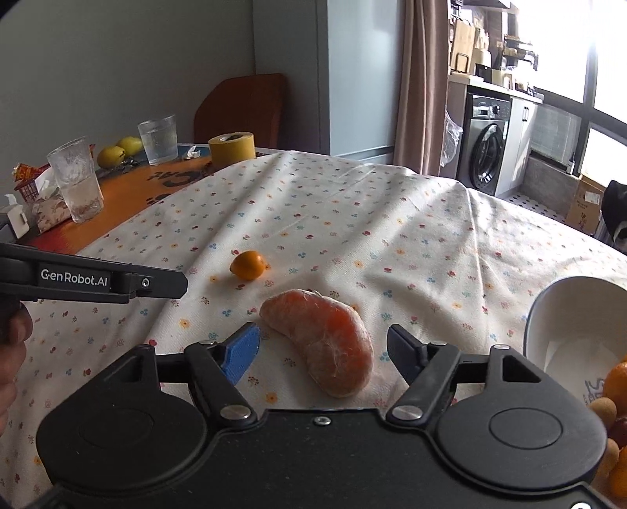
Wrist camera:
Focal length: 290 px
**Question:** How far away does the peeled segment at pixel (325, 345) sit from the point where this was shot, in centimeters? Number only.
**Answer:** 15.2

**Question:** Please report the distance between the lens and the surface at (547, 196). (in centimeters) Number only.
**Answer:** 194.4

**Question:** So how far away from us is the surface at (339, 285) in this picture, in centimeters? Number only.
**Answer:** 22.5

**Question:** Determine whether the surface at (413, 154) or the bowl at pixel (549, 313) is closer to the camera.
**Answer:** bowl at pixel (549, 313)

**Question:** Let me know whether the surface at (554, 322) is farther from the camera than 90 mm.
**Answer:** Yes.

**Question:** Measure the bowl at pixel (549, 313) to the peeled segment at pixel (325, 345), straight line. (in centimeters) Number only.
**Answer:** 15.8

